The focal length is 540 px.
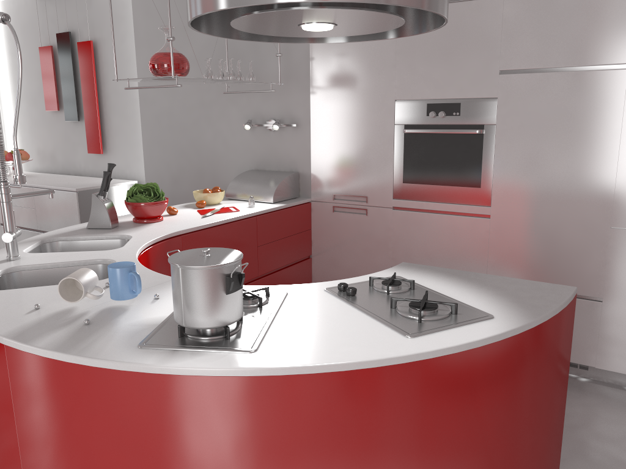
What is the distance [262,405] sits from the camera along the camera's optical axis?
4.06 feet

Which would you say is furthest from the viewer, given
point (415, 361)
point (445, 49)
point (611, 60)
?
point (445, 49)

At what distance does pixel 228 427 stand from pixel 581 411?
210 centimetres

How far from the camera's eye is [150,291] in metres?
1.75

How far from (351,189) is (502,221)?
3.16 feet

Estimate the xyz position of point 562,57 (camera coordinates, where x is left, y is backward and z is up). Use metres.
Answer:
(-1.25, -2.72, 0.89)

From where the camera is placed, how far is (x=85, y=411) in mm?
1312

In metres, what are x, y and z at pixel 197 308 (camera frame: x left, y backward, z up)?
(0.28, -1.32, -0.18)

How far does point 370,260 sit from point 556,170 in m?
1.24

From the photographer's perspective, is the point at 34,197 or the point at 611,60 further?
the point at 34,197

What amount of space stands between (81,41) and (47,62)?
19.4 inches

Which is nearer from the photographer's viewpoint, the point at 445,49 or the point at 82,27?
the point at 445,49

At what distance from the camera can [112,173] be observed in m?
5.08

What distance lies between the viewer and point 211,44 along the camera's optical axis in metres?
3.90

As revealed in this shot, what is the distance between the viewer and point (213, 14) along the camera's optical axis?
1499 mm

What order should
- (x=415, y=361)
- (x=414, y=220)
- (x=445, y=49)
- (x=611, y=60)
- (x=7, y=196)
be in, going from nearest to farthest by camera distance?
(x=415, y=361) < (x=7, y=196) < (x=611, y=60) < (x=445, y=49) < (x=414, y=220)

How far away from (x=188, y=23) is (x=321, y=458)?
1.08 metres

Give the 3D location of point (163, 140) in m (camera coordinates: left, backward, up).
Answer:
(1.20, -4.34, 0.76)

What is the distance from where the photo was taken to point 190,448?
127 cm

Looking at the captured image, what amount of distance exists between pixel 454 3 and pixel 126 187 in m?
3.09

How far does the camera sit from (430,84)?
10.2ft

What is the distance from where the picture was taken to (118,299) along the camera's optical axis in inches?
63.3

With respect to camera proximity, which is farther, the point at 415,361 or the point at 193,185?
the point at 193,185
